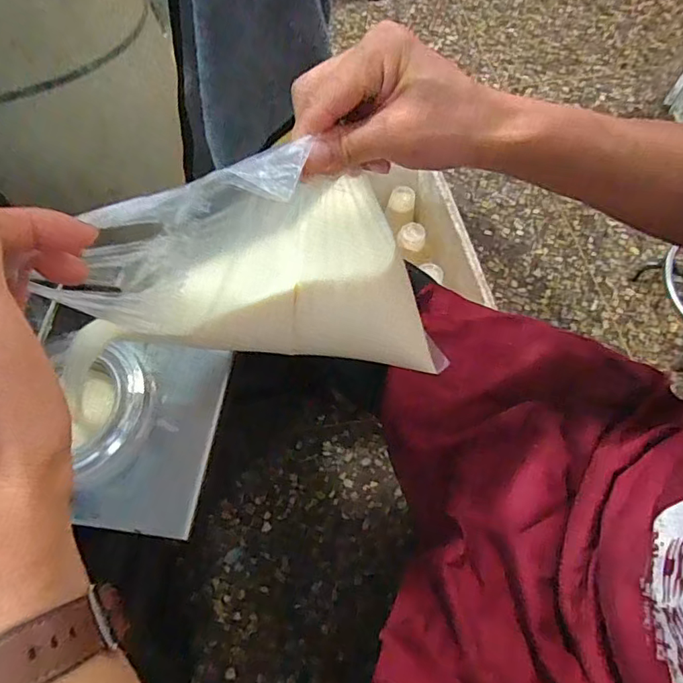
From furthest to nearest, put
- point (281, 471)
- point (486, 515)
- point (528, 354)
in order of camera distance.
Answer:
point (281, 471), point (528, 354), point (486, 515)

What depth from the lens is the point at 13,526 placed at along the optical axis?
0.594 ft

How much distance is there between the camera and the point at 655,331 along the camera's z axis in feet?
3.50

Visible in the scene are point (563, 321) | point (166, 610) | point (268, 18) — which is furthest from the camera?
point (563, 321)

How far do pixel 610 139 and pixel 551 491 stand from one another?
282 mm

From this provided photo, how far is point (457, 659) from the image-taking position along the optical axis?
404 mm

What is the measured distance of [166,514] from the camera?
15.69 inches

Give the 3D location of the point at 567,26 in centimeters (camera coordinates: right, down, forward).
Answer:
(66.1, -92.2, 152.7)

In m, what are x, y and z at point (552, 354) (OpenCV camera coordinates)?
(0.214, 0.014, 0.532)

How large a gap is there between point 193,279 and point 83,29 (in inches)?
13.03

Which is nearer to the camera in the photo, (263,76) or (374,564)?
(263,76)

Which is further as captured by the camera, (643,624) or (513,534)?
(513,534)

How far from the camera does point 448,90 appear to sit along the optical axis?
0.964 feet

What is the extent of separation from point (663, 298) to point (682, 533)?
916 mm

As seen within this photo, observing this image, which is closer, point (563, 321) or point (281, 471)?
point (281, 471)

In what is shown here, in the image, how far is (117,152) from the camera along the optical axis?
1.902 ft

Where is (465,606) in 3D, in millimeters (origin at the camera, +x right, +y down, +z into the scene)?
(101, 215, 430)

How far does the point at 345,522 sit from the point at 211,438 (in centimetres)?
53.7

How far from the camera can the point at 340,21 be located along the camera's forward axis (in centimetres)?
152.9

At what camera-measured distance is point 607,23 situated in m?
1.54

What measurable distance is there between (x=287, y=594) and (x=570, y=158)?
769 millimetres

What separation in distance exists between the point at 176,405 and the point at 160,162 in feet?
1.08

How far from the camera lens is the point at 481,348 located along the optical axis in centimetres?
51.9
